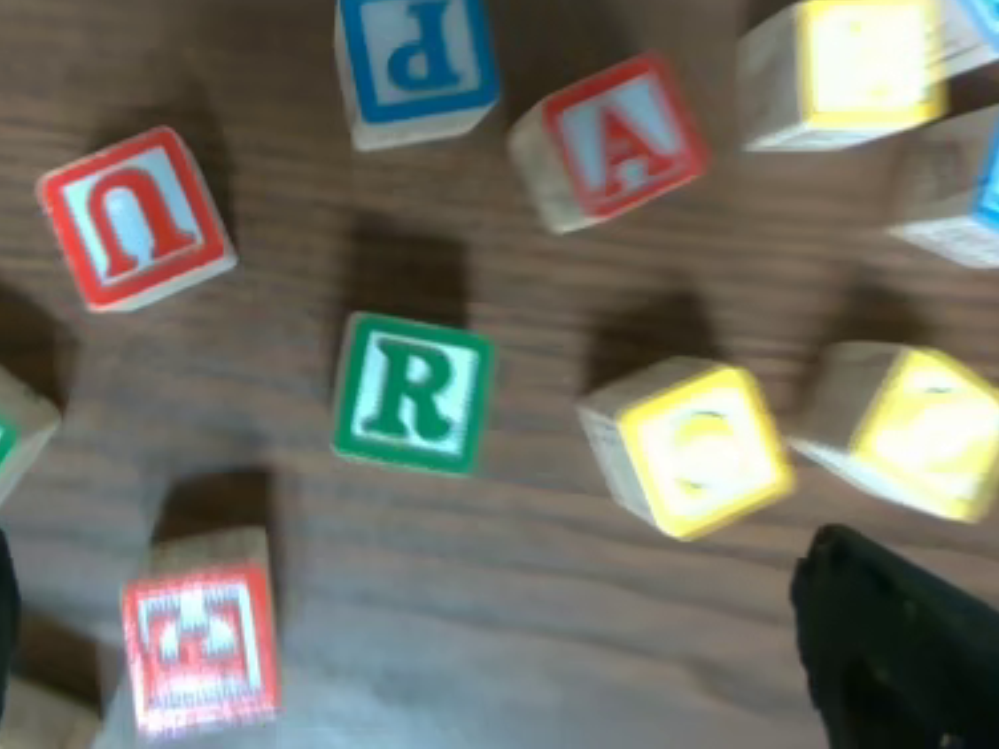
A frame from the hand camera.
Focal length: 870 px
Q: Does the left half of the photo contain less or more of the red-framed cube at [131, 208] than the right half?
A: more
Q: As a shutter curtain closes across the frame starting from the right, which is hidden last, the yellow block at [702, 442] or the red-framed cube at [131, 208]?
A: the red-framed cube
Q: Suppose the yellow block at [702, 442] gets flicked horizontally so it crosses the whole picture before leaving. Does it go right or left?
A: left
